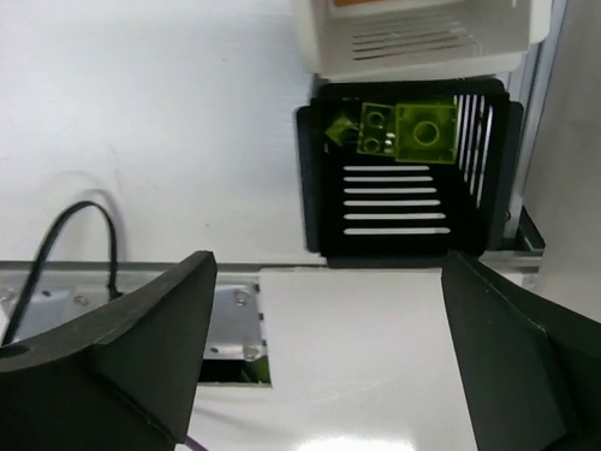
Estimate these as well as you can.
Q: Fingers open to 6 cm. Is the black slotted bin at (378,212) narrow enough for them?
A: No
Q: On the screen, to get to the white slotted bin at (474,29), which vertical direction does the black slotted bin at (378,212) need to take?
A: up
Q: Is the white slotted bin at (474,29) to the left or right of the black slotted bin at (378,212) in the image?
A: right
